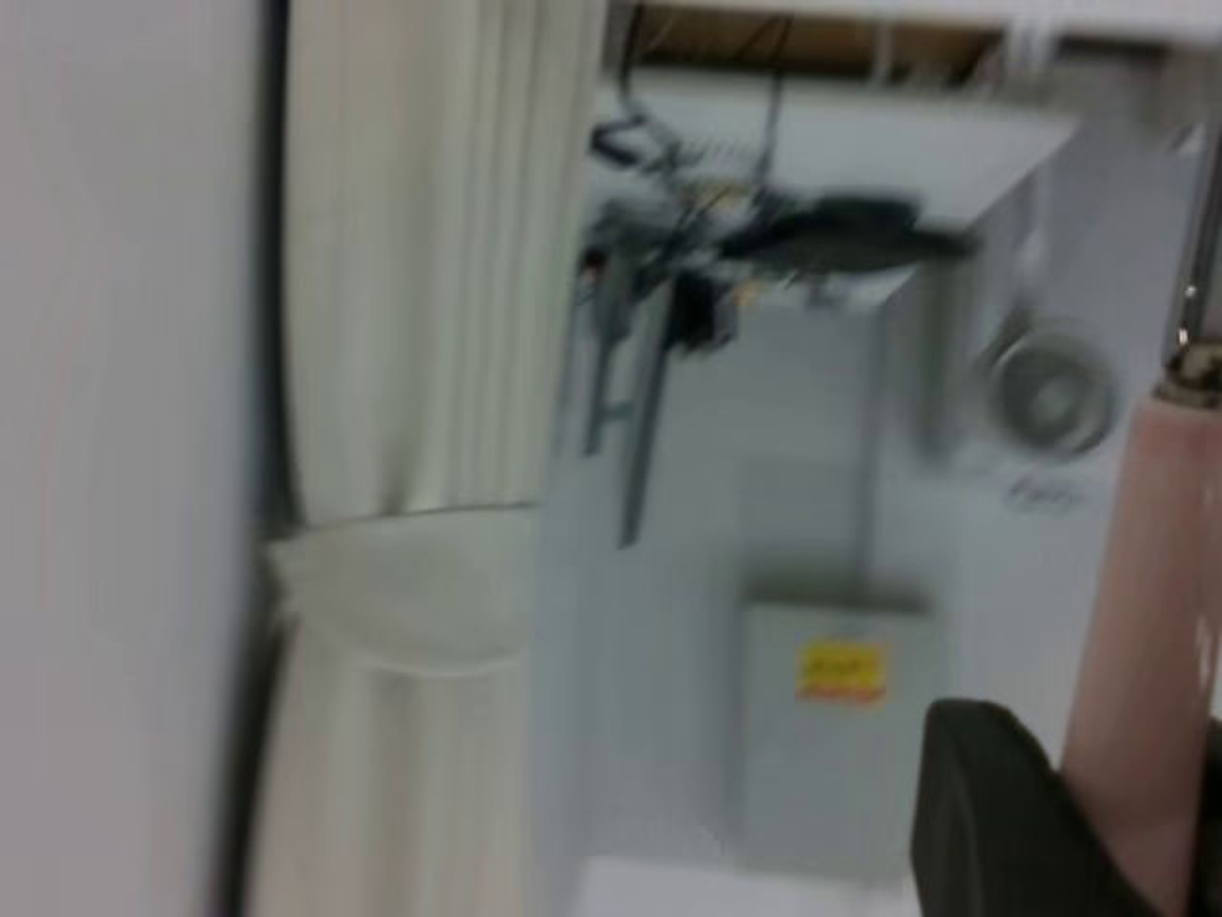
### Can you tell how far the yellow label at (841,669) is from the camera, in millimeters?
2422

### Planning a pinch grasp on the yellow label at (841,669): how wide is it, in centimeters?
12.8

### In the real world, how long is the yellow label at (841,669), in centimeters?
18.8

